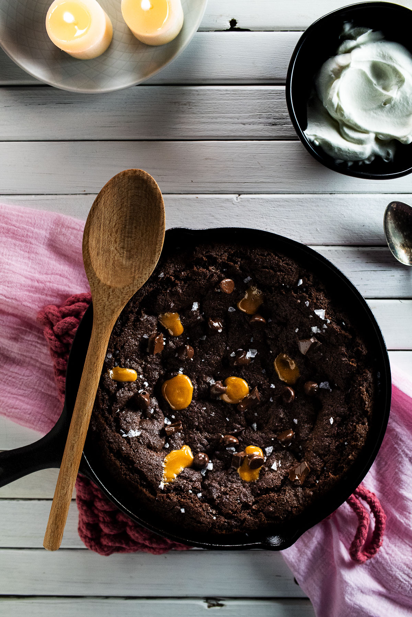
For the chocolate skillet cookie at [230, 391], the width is 24 cm.
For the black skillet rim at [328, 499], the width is 26 cm.
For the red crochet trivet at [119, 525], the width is 22 cm.
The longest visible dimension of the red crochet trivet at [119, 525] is 35 cm.
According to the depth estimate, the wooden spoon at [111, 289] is 44 cm from the camera.
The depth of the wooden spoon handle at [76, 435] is 43 cm.
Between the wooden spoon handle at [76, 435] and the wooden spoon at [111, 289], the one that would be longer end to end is the wooden spoon.
